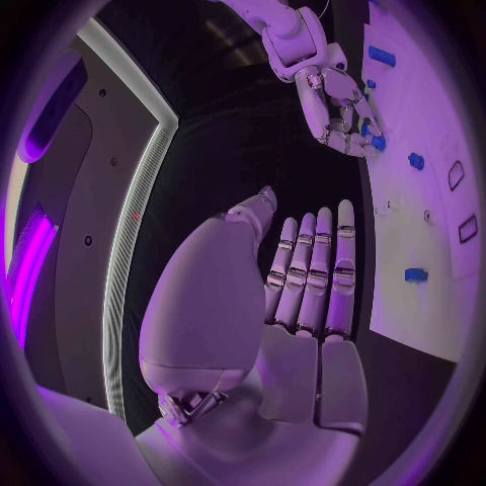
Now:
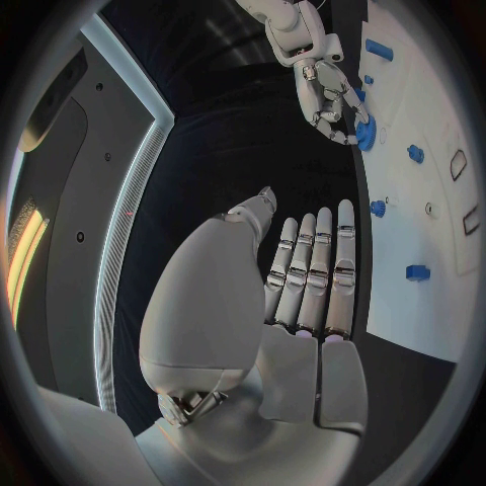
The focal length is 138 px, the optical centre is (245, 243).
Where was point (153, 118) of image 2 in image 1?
[157, 122]
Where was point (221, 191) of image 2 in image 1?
[227, 193]
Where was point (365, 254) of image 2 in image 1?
[368, 255]
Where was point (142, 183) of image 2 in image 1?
[148, 186]
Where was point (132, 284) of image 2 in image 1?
[139, 285]
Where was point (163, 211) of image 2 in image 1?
[170, 213]
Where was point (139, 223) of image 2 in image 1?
[145, 225]
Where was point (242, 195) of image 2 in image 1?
[245, 196]
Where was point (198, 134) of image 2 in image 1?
[203, 136]
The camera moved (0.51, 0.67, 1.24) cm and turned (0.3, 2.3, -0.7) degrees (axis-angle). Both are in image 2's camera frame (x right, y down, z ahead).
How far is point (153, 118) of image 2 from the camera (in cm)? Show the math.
Same point in image 1: (157, 122)
Lens distortion: too large to triangulate
Depth by eye: about 114.5 cm
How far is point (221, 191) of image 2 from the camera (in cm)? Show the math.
Same point in image 1: (227, 193)
Lens distortion: too large to triangulate
Depth by eye: about 79.5 cm
